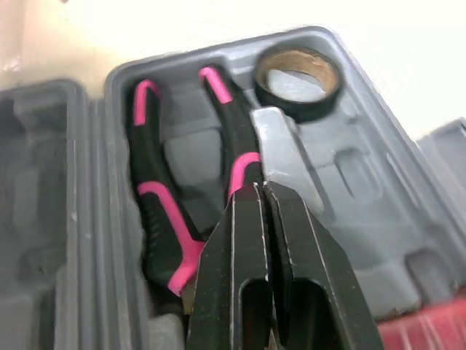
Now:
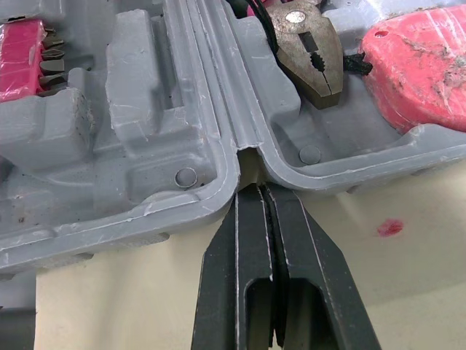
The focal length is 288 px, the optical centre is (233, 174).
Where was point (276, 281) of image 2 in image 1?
on the gripper
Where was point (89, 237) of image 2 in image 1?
out of view
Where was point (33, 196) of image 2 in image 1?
out of view
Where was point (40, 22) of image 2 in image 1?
out of view
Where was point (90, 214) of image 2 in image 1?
out of view
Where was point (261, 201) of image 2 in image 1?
on the gripper
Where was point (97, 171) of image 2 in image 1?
out of view
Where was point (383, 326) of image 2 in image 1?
out of view
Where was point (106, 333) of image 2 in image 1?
out of view
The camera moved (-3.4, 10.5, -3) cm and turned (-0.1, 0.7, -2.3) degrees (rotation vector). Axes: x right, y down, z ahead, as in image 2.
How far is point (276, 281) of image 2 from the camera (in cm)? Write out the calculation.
Match in image 1: it moves with the camera, so can't triangulate
Depth by eye ≈ 6.1 cm
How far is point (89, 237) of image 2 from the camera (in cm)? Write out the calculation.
Match in image 1: out of view, so can't triangulate
Depth by eye ≈ 8.1 cm
